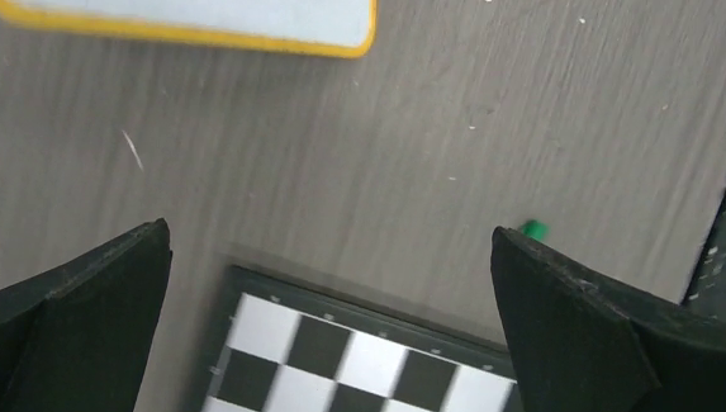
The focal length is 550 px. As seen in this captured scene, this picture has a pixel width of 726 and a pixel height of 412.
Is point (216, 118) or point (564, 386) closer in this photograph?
point (564, 386)

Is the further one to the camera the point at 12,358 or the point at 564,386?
the point at 564,386

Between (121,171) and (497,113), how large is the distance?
241 millimetres

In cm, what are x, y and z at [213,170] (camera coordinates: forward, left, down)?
(34.2, 9.5, -2.3)

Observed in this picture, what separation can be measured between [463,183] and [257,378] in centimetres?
17.9

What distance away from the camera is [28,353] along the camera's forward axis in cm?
8.2

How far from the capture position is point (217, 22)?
0.221 metres

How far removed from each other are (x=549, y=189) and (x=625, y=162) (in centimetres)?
5.2

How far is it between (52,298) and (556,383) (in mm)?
93

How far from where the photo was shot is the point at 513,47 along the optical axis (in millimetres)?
341

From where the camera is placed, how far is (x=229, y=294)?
0.340m

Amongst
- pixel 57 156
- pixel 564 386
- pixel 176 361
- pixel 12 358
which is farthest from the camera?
pixel 176 361

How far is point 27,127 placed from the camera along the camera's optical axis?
0.330 meters

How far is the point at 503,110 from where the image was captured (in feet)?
1.140

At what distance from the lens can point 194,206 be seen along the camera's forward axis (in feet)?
1.134

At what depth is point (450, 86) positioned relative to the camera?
1.124 feet

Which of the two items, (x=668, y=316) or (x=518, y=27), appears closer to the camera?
(x=668, y=316)

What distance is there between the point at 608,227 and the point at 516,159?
7.8cm

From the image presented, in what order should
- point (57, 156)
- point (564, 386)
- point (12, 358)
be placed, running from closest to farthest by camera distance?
point (12, 358) → point (564, 386) → point (57, 156)

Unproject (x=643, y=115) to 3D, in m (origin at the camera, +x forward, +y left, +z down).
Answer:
(0.354, -0.179, -0.058)

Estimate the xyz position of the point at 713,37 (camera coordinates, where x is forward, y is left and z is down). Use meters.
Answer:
(0.348, -0.222, -0.107)

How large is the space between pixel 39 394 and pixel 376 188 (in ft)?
0.905

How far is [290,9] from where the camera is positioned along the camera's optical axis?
0.834 ft
